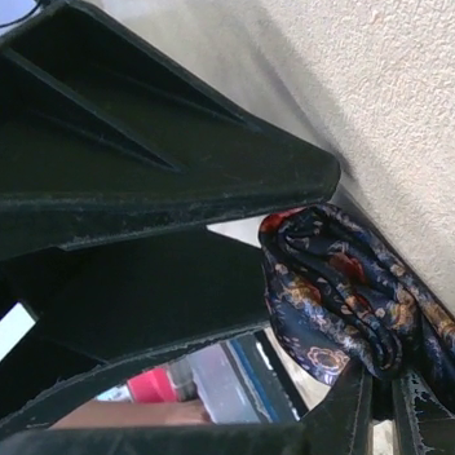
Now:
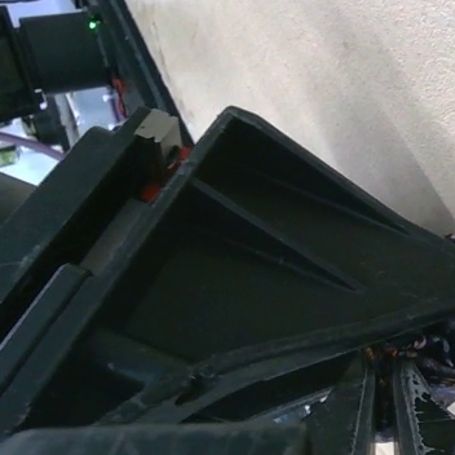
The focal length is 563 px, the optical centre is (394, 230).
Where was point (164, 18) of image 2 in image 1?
hidden
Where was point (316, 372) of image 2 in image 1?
moved
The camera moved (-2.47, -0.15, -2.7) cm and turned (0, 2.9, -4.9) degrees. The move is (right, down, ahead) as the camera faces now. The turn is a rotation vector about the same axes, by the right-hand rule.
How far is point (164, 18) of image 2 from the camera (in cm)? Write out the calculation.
Match in image 1: hidden, so can't triangulate
Depth: about 35.8 cm
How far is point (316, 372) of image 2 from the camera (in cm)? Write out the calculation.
Match in image 1: it moved, so can't triangulate
Depth: about 13.3 cm
